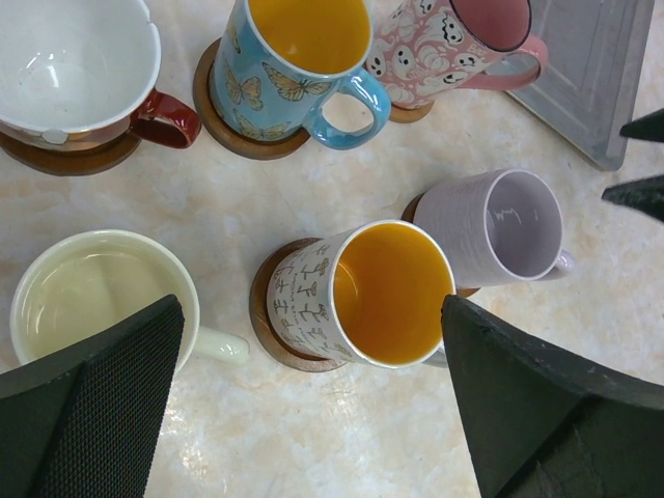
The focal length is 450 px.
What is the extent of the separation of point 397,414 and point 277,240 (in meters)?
0.19

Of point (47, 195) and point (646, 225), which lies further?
point (646, 225)

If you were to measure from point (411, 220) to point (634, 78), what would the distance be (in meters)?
0.45

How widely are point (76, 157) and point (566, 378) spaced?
325mm

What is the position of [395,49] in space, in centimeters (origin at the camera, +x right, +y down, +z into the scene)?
(5.4, -16.9, 38.0)

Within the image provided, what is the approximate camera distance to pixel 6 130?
0.761ft

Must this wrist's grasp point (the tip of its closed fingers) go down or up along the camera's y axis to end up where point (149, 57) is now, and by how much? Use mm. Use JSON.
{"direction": "up", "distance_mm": 133}

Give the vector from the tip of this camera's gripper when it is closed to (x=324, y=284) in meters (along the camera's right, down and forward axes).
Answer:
(0.002, 0.001, 0.102)

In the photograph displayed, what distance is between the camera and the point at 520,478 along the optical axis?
3.75 inches

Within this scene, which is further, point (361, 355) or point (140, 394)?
point (361, 355)

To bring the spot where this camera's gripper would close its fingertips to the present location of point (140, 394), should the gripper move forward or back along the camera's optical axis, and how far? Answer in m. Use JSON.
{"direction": "back", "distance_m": 0.039}

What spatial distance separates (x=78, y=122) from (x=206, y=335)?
17.4 cm

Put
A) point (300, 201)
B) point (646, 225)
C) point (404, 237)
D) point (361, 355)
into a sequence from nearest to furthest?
point (361, 355), point (404, 237), point (300, 201), point (646, 225)

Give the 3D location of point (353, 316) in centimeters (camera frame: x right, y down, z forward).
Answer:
(1.7, 5.5, 36.6)

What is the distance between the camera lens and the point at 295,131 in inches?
14.48

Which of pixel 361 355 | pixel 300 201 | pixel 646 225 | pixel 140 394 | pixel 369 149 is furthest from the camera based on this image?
pixel 646 225

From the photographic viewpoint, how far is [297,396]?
1.176 feet

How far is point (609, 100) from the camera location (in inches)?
23.79

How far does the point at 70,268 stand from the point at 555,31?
0.61m

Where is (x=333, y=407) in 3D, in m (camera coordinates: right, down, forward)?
(0.001, 0.131, 0.371)

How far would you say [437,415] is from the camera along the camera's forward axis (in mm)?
415

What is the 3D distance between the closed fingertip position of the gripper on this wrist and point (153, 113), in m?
0.18

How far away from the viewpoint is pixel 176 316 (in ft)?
0.46

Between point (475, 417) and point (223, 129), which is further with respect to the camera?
point (223, 129)

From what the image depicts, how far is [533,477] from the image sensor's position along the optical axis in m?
0.09

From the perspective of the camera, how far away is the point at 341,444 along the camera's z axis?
1.211 ft

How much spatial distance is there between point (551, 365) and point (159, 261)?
22.0 cm
